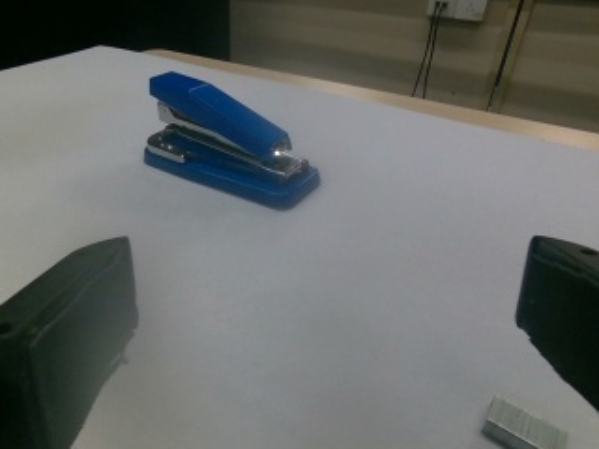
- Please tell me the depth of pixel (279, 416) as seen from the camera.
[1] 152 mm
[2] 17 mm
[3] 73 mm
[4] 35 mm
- [1] 152 mm
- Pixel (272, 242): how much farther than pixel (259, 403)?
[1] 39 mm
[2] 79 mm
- [2] 79 mm
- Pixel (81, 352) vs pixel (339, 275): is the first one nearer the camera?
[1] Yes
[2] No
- [1] Yes
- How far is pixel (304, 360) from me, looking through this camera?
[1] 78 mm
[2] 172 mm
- [2] 172 mm
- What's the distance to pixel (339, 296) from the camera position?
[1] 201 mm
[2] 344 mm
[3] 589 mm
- [1] 201 mm
